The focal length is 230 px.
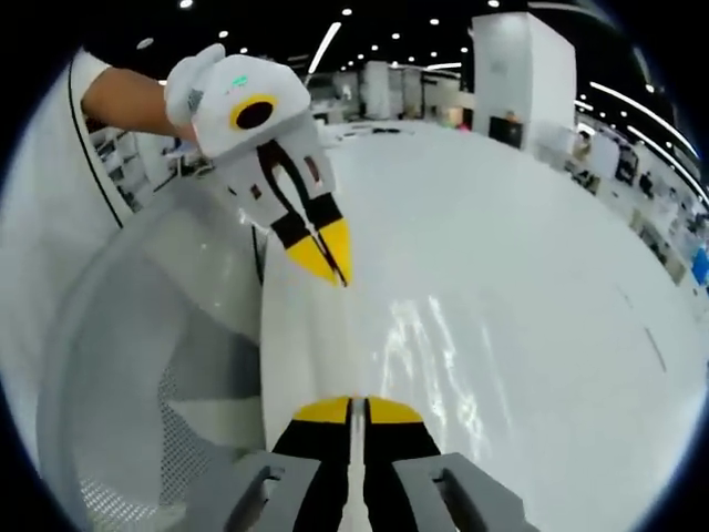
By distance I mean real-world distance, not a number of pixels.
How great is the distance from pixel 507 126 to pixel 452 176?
1.83 m

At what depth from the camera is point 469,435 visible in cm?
13.9

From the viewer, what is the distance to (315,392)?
176mm

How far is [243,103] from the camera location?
0.295 feet

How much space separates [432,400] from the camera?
16.4cm

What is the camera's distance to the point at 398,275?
0.27 meters

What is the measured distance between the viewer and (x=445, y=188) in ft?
1.43

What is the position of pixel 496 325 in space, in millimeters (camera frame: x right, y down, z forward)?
(145, 44, 207)

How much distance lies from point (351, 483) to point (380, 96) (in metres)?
4.27

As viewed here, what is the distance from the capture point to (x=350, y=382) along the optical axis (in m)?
0.18

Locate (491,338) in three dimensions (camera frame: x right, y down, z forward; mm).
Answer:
(133, 55, 198)

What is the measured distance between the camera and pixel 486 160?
0.64m

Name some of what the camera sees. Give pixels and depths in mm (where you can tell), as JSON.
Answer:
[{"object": "bag", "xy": [432, 355], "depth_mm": 194}, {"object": "chair", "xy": [144, 366]}, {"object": "table", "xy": [531, 255], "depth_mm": 280}]

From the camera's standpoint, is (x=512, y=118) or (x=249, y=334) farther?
(x=512, y=118)

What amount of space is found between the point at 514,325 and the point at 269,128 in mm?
280

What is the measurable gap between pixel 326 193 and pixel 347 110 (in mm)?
4117

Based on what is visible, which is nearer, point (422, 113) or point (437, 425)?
point (437, 425)

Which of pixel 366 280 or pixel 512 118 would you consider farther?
pixel 512 118
